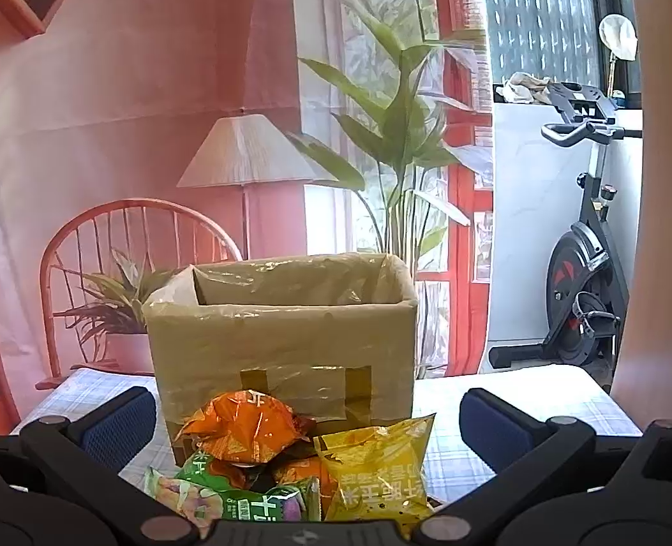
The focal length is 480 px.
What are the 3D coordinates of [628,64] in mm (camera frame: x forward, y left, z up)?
(1529, -1195, 838)

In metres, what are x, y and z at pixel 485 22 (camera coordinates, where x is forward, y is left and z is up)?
(0.821, -0.302, 0.495)

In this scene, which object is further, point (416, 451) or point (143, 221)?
point (143, 221)

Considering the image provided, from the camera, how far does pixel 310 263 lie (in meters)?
0.68

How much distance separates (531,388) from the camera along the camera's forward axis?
2.294 ft

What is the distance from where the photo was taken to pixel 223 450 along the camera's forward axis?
42.0 centimetres

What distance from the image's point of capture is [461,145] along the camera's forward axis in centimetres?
87.5

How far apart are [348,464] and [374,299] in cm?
29.4

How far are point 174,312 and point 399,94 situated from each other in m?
0.58

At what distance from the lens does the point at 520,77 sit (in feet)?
5.52

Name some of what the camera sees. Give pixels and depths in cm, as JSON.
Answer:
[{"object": "box", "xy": [284, 354], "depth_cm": 49.1}]

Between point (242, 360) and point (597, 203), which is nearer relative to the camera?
point (242, 360)

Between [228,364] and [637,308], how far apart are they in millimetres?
593

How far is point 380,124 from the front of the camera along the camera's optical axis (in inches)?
32.84

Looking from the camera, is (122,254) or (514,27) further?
(514,27)

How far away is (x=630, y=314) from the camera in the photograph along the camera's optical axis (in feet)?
2.13

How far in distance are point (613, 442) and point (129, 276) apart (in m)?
0.84

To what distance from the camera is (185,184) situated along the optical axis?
2.583 ft
